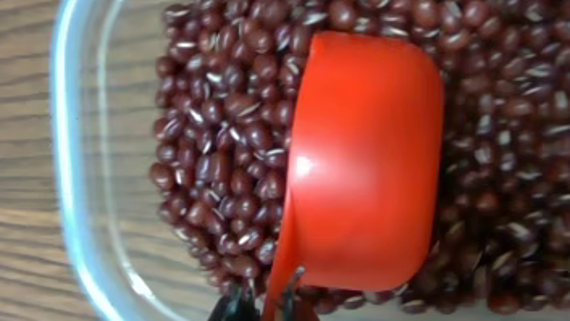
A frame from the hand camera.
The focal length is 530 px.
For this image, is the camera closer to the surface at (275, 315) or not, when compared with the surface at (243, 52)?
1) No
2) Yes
2
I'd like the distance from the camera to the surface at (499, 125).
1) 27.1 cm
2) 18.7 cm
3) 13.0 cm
3
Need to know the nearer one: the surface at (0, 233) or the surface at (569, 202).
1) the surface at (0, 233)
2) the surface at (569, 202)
2
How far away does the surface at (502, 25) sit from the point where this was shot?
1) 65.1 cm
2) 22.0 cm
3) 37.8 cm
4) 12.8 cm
4
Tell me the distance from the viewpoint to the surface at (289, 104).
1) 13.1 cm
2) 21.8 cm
1
